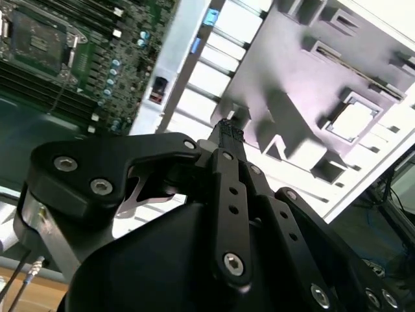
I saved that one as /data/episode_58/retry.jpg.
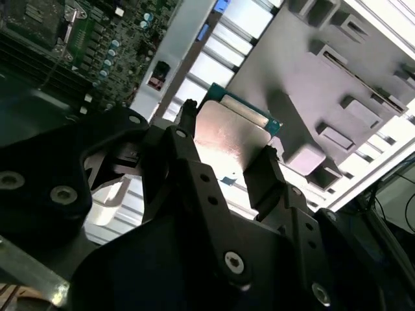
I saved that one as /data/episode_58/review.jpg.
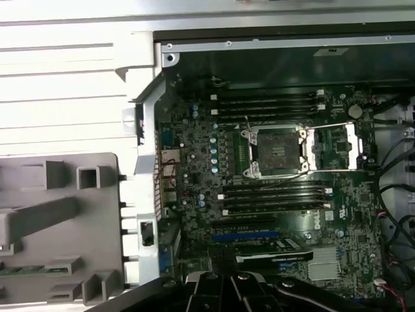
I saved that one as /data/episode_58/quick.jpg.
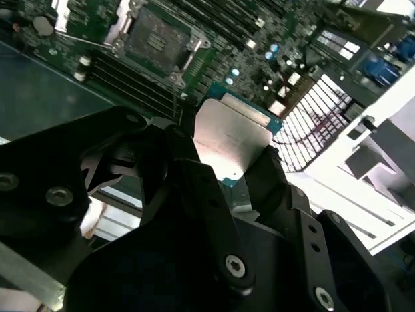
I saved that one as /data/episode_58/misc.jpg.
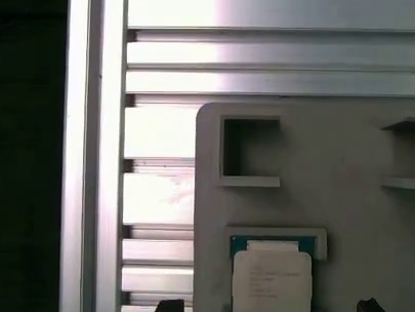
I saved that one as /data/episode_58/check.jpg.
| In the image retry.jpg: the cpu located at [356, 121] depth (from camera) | 35.4 cm |
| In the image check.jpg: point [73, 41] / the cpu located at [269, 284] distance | 18.6 cm |
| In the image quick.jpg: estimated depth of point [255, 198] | 36.1 cm |
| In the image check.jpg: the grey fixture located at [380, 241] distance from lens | 22.7 cm |
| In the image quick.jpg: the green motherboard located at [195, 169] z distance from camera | 36.1 cm |
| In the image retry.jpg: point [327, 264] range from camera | 9.3 cm |
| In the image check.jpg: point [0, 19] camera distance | 112.0 cm |
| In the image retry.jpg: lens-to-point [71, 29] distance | 29.7 cm |
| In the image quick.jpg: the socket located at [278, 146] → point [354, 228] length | 16.2 cm |
